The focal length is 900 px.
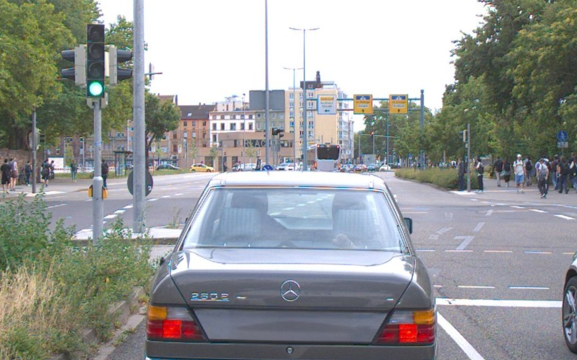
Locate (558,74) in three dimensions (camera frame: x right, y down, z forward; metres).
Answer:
(17.21, -6.36, 56.72)

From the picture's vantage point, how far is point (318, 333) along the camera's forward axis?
4487 millimetres

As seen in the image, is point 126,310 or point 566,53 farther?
point 566,53

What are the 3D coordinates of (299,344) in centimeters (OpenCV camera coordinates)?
(5, 77, 444)

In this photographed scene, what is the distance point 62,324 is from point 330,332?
3.19 meters

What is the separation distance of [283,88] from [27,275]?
36757 millimetres

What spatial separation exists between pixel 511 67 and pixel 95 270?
6074cm

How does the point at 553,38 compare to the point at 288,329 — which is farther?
the point at 553,38

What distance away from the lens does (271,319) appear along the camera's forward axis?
451 cm

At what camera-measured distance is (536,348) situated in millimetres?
7628

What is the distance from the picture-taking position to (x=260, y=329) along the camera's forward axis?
445 centimetres

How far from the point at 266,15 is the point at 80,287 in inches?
1465

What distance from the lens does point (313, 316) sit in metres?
4.39

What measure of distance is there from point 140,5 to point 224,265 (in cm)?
1386

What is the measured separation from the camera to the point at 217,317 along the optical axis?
450 cm

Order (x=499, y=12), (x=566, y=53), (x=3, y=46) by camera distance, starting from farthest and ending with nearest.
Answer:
(x=499, y=12) → (x=566, y=53) → (x=3, y=46)

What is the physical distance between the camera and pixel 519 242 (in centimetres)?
1772

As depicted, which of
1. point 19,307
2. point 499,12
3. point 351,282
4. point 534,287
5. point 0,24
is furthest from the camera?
point 499,12

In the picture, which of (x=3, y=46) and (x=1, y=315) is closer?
(x=1, y=315)

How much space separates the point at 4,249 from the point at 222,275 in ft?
14.4

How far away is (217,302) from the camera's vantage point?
445cm

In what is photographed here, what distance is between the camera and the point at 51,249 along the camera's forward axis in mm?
8572

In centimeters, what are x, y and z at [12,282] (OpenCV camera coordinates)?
(-223, 79, 737)
